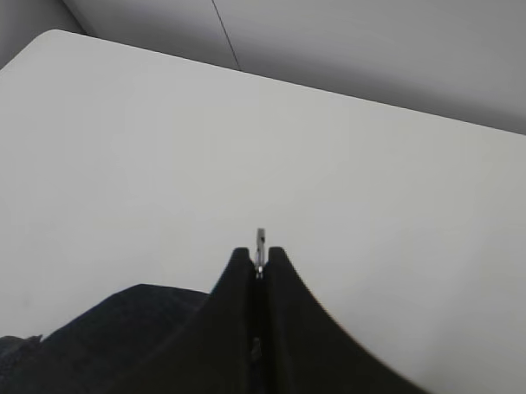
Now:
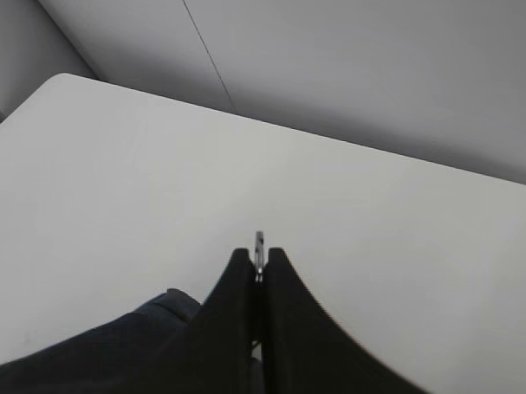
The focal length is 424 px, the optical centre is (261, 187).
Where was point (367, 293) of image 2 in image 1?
[389, 257]
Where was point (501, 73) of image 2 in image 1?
out of view
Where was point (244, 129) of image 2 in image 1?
[253, 89]
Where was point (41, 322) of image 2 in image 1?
[38, 287]
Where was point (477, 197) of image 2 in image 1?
[505, 159]
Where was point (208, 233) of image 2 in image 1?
[216, 195]
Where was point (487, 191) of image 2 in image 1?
[515, 153]
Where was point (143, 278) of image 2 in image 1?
[148, 241]
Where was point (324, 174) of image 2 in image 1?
[340, 135]
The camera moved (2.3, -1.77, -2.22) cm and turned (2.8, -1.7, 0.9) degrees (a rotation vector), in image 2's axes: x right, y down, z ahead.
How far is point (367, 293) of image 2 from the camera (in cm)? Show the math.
Match in image 1: (389, 257)
Lens distortion: small
Corrected for the turn = (389, 257) rotated by (-2.8, 1.7, -0.9) degrees = (405, 277)
Disparity in x = 405 − 367 = 38 px
Pixels from centre = 405 − 261 = 144 px
Depth = (focal length × move right − pixels from centre × move ahead) / disparity = (424 × 2.3 − 144 × (-2.22)) / 38 = (975.2 − (-319.68)) / 38 = 1294.88 / 38 = 34.1 cm
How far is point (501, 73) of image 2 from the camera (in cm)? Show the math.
Match in image 1: out of view, so can't triangulate
Depth by eye ≈ 30.4 cm
